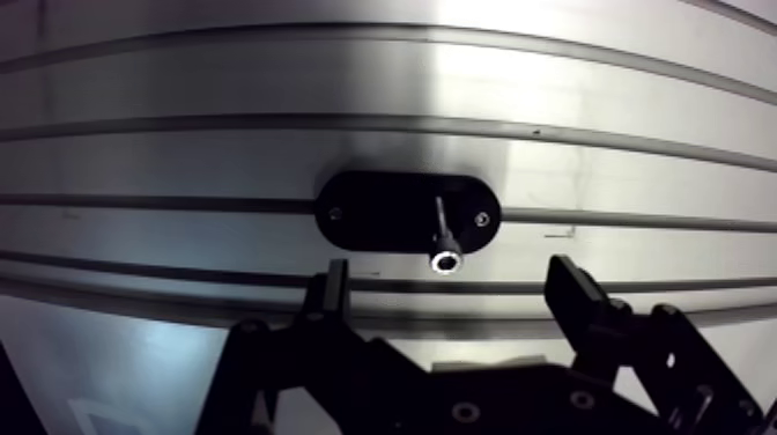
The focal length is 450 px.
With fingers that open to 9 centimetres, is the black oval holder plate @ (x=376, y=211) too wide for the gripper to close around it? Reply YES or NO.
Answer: NO
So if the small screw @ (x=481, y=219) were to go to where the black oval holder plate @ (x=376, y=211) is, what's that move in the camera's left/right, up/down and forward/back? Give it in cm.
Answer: left by 5.9 centimetres, up by 0.4 centimetres, back by 0.2 centimetres
